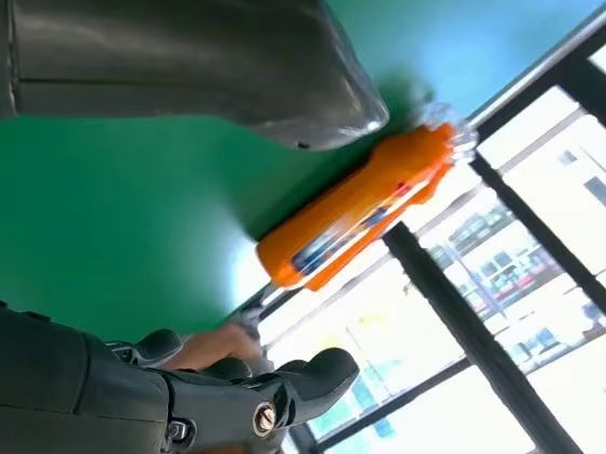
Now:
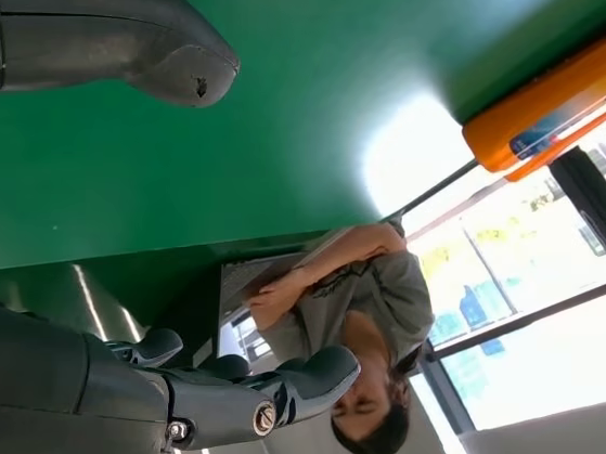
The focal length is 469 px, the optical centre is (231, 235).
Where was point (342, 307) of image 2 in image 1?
hidden
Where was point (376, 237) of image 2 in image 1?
[227, 343]
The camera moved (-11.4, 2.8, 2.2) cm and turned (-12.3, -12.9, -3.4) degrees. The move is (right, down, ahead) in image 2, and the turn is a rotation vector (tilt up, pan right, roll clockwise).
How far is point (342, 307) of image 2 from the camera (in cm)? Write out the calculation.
In image 1: hidden, so can't triangulate
Depth ~ 120.8 cm
